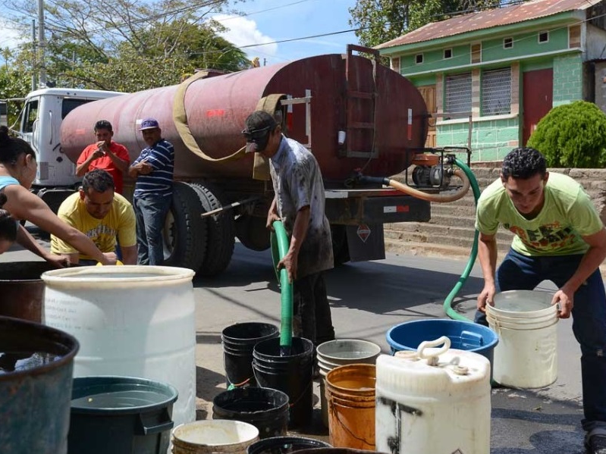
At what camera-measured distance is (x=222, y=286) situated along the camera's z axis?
8426mm

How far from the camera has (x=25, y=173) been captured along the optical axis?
414 cm

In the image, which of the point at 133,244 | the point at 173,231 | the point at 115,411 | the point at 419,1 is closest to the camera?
the point at 115,411

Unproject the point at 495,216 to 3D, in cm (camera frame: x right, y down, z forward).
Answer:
(107, -6, 380)

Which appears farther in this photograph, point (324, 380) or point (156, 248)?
point (156, 248)

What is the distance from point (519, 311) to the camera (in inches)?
150

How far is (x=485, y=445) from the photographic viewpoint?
8.98 ft

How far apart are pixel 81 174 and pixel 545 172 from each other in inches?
234

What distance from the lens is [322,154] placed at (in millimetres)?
7822

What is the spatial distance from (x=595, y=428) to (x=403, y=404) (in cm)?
141

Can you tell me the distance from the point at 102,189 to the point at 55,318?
5.16 ft

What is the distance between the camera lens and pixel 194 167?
29.5 feet

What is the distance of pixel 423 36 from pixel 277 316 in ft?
51.5

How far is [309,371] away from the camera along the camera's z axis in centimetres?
388

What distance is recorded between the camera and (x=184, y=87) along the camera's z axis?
8994 mm

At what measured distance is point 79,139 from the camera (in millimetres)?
11048

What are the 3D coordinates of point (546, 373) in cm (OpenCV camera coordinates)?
(130, 78, 365)

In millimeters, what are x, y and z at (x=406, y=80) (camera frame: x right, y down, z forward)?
(1320, -1859, 8697)

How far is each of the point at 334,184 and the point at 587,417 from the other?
4888 mm

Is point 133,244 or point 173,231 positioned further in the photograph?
point 173,231

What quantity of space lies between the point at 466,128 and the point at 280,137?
1516cm

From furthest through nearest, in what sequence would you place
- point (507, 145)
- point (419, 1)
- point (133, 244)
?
point (419, 1)
point (507, 145)
point (133, 244)
